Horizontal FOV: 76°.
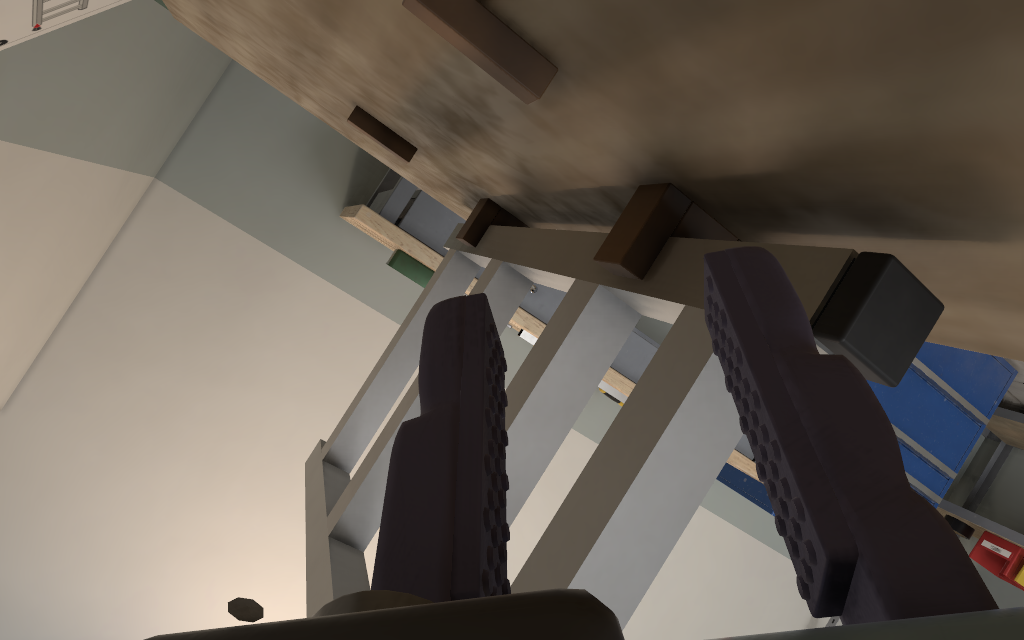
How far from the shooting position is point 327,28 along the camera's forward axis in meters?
0.316

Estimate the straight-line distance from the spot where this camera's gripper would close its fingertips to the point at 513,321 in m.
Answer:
1.556

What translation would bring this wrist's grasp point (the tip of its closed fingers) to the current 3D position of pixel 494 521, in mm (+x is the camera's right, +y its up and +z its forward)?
(0, -27, -31)

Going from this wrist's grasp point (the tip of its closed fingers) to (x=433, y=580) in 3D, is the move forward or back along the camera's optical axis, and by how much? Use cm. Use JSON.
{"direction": "back", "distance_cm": 4.4}

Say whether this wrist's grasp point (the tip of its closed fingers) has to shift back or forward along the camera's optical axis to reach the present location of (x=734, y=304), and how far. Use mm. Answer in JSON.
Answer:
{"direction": "back", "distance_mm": 20}

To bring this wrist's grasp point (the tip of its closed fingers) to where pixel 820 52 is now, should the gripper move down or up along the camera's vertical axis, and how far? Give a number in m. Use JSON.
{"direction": "up", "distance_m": 0.054}

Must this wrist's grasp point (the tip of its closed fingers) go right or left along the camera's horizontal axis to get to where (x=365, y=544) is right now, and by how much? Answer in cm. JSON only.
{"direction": "left", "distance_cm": 8.9}

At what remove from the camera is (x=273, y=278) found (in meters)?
2.075

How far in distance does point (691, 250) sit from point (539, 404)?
9.1cm

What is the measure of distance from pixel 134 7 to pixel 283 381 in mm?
1271

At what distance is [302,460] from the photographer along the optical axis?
7.191 feet

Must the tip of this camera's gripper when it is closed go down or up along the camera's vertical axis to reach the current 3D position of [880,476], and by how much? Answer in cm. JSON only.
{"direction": "down", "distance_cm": 1.7}

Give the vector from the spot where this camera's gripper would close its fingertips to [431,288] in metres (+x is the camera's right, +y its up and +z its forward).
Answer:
(-0.063, 0.026, 0.408)

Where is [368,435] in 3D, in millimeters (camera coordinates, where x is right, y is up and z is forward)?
(-117, -94, 528)

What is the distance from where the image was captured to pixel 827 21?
12.1cm

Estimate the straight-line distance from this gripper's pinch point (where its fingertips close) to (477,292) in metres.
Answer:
0.295

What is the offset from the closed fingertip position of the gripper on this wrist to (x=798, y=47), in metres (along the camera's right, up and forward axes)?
(0.061, 0.056, 0.013)

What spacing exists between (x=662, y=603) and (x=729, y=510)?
48.3 cm

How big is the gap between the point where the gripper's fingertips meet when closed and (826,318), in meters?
0.089

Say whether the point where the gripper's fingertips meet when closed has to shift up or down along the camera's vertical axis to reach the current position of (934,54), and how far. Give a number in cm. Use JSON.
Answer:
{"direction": "up", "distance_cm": 4.7}
